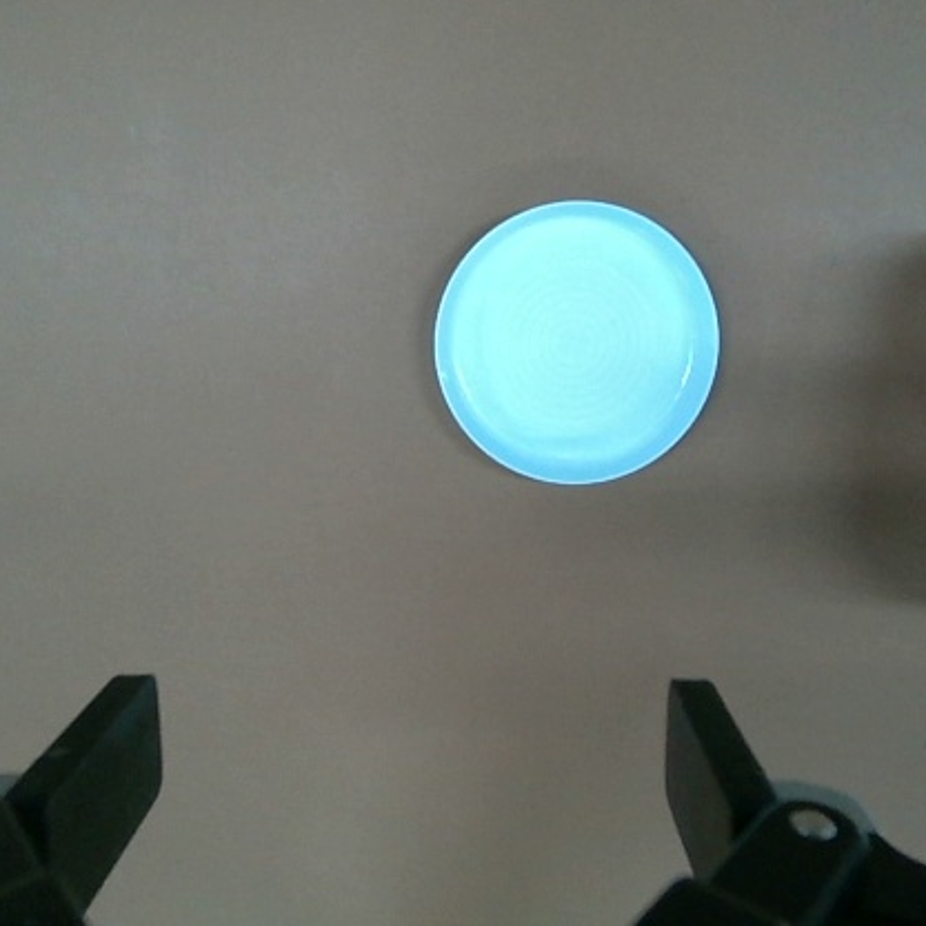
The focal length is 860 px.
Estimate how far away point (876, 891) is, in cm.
9.9
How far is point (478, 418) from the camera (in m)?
0.581
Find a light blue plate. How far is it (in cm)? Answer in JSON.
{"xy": [574, 338], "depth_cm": 57.8}
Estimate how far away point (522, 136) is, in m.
0.568
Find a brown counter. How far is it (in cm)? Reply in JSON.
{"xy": [83, 194], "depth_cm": 57.9}
